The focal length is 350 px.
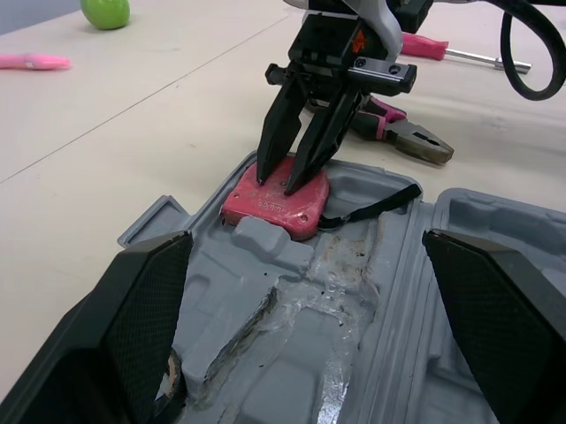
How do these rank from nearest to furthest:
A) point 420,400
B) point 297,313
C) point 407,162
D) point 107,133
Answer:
point 420,400
point 297,313
point 407,162
point 107,133

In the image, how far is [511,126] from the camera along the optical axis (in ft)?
0.937

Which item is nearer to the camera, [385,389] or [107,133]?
[385,389]

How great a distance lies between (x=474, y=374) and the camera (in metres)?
0.077

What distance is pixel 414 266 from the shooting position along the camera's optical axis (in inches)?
6.89

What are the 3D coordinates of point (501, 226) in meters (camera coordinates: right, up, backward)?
(0.124, -0.008, -0.194)

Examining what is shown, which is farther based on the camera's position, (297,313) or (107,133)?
(107,133)

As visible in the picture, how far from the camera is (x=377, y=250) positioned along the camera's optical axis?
0.610 feet

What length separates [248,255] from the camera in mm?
189

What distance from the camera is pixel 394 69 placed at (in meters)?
0.189

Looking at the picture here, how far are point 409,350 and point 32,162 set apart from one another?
31.9cm

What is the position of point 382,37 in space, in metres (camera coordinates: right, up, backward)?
(0.060, 0.103, -0.205)

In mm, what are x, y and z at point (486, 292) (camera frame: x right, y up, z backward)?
(43, -17, -72)

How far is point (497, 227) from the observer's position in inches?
7.67

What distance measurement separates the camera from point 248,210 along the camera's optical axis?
0.684ft

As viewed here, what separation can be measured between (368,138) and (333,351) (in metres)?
0.191

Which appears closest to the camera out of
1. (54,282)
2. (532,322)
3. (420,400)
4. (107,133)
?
(532,322)

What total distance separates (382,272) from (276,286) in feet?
0.176

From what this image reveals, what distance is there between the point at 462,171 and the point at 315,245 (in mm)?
130

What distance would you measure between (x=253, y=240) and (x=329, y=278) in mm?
47

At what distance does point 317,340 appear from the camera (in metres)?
0.153

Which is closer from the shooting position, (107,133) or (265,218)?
(265,218)

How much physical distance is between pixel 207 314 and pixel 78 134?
251mm
